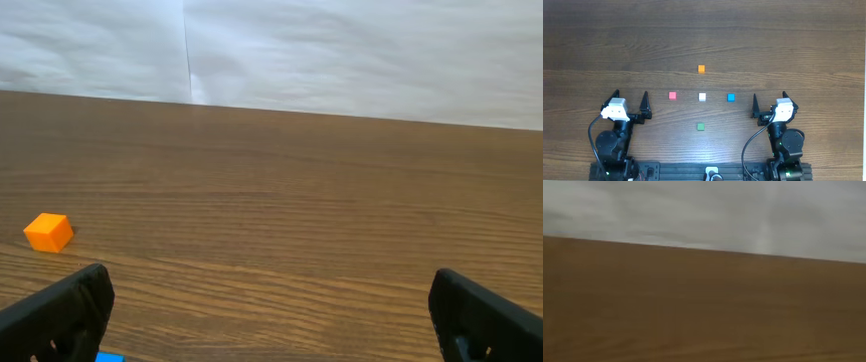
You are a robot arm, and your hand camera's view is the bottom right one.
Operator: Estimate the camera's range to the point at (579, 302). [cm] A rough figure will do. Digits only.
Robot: 45
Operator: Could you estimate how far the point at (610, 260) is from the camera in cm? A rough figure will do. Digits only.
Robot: 57
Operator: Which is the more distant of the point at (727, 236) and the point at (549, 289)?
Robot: point at (727, 236)
